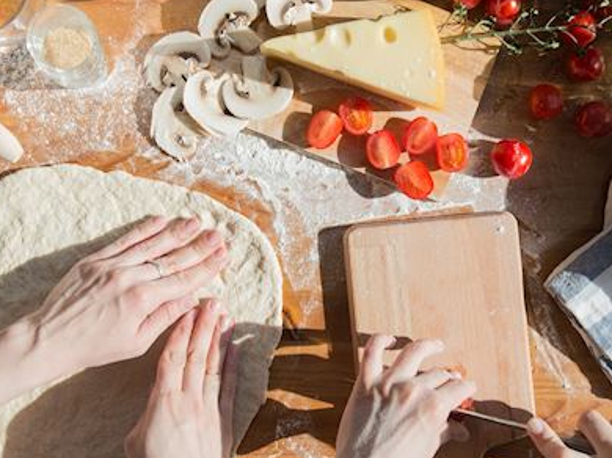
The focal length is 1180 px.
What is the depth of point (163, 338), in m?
1.171
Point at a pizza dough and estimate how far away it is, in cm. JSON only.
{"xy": [98, 407], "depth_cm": 117.4}
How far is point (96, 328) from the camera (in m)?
1.129
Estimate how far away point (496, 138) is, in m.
1.189
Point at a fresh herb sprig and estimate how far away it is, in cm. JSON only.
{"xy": [529, 30], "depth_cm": 115.3}
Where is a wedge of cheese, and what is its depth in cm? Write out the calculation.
Location: (374, 55)
Opposite edges: (265, 41), (443, 65)
Size in pixels = sqrt((443 - 265)^2 + (65 - 41)^2) = 180 px
Actual size: about 17.7 cm
Distance = focal length * actual size / size in pixels = 1180 * 17.7 / 180 = 116.0 cm
